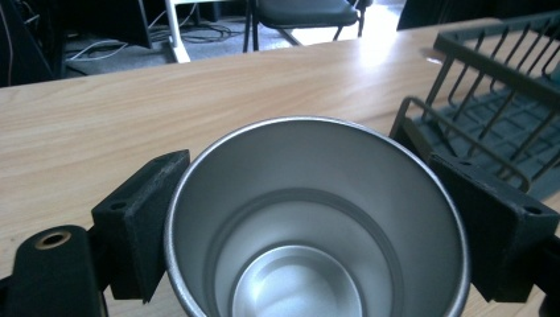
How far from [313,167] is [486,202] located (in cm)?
5.0

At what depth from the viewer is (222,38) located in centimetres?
178.6

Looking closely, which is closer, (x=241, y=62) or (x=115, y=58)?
(x=241, y=62)

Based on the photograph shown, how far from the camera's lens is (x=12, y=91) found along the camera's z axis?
0.28 m

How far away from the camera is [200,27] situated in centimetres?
189.2

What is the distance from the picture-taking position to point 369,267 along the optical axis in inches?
4.05

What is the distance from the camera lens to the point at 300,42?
1757 mm

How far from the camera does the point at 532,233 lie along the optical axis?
6.4 centimetres

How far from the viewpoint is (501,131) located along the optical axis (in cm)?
20.6

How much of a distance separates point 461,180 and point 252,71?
285 mm

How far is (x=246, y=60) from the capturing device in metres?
0.35

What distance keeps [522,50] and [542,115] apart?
0.29 m

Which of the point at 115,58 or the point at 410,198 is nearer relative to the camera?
the point at 410,198

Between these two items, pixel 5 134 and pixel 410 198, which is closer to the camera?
pixel 410 198

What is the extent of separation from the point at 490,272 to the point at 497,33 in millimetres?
196

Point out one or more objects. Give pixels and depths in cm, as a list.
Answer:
- steel tumbler (315,225): 11.6 cm

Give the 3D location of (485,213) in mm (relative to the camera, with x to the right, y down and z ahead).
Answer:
(53, 14, 73)

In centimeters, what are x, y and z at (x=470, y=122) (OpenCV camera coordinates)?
(14.2, -2.7, 21.2)
